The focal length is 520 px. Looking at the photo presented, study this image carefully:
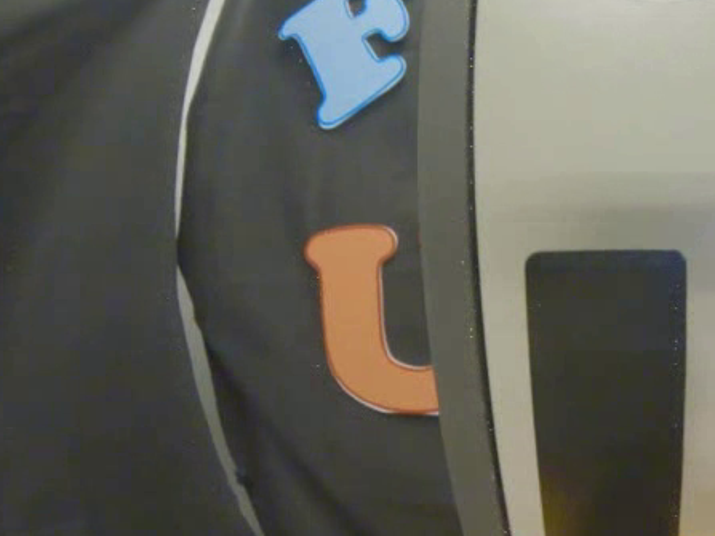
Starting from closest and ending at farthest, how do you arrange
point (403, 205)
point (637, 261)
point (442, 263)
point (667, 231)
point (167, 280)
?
point (637, 261), point (667, 231), point (442, 263), point (403, 205), point (167, 280)

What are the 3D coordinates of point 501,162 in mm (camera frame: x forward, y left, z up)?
(154, -41, 37)

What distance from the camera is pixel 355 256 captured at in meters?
0.789

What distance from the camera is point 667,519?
82 millimetres

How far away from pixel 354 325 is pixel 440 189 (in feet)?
2.053

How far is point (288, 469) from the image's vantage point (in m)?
0.857

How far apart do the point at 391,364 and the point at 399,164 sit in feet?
1.076

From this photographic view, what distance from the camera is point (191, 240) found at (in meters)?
0.978

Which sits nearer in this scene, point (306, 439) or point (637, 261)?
point (637, 261)

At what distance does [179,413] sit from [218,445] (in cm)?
10.7

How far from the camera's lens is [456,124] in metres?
0.162

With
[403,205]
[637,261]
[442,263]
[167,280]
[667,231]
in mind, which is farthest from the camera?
[167,280]

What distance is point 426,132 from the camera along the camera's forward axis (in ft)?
0.556

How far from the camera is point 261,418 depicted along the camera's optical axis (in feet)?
2.891

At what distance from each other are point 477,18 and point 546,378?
0.140 meters

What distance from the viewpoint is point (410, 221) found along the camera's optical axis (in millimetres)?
744

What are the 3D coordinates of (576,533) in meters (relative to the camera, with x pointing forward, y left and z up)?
(0.092, -0.043, -0.066)

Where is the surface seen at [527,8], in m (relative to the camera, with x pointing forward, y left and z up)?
(0.151, -0.043, 0.101)

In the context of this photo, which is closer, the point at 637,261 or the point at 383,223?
the point at 637,261

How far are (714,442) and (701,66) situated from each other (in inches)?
5.21

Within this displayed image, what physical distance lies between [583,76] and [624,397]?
11.1cm

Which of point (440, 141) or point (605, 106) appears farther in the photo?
point (440, 141)

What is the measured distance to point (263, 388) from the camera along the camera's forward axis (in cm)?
87.7
